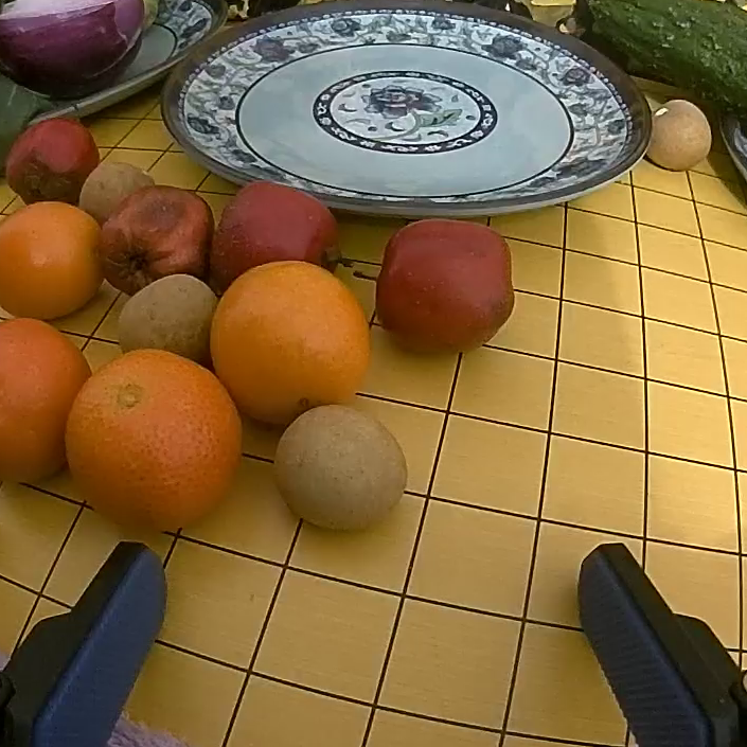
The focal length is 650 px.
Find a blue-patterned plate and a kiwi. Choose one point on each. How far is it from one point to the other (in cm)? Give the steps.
Blue-patterned plate: at (386, 108), depth ≈ 22.6 cm
Kiwi: at (339, 457), depth ≈ 11.7 cm
Gap across the image ≈ 11.5 cm
Depth gap = 22.6 − 11.7 = 10.9 cm
Straight-line distance = √(gap across the image² + depth gap²) = √(11.5² + 10.9²) = 15.8 cm
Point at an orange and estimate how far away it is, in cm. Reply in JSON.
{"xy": [150, 428], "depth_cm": 10.8}
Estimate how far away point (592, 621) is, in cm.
10.3
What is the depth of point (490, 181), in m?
0.195
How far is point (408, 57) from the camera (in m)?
0.256
